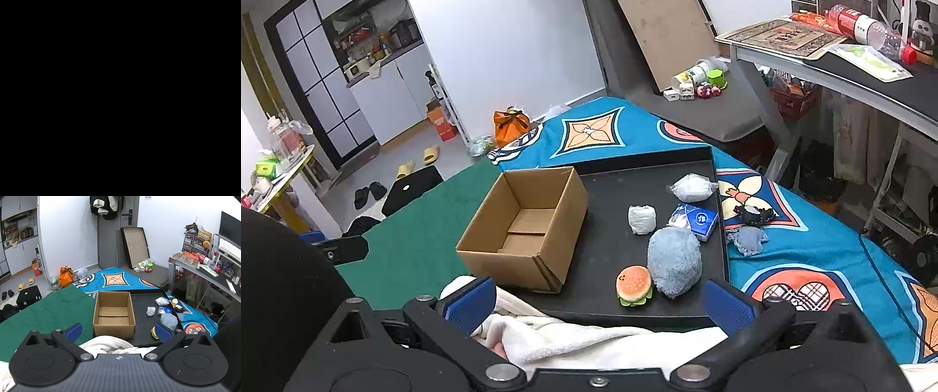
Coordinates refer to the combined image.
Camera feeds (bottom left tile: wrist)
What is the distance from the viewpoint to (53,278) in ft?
4.463

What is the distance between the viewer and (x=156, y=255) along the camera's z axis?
1.151m

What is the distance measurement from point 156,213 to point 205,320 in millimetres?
1073

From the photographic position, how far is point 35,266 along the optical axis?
5.302 feet

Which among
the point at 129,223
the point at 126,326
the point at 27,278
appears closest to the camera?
the point at 126,326

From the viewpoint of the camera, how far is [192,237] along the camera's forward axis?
26.16 inches

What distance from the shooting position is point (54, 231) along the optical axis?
1136mm

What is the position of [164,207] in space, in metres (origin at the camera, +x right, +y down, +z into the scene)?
(0.452, -0.886, 0.777)

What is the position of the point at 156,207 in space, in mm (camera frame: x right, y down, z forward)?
(390, -922, 829)

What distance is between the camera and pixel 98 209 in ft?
3.550

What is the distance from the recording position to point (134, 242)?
104.3 centimetres

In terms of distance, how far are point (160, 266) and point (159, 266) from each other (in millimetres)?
23

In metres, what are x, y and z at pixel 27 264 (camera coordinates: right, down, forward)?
(-2.097, -0.747, 1.838)

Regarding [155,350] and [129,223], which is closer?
[155,350]

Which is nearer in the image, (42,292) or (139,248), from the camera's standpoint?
(139,248)

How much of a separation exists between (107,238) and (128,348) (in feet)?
5.299

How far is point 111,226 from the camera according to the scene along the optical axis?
1385 millimetres

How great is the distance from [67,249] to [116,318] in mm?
1409

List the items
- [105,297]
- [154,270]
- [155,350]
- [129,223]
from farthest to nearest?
[129,223] > [154,270] > [105,297] > [155,350]

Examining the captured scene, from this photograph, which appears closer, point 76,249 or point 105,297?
point 105,297

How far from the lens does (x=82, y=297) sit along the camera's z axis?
0.653 m

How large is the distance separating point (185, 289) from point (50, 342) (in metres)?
1.226

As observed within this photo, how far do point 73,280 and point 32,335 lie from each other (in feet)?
5.278
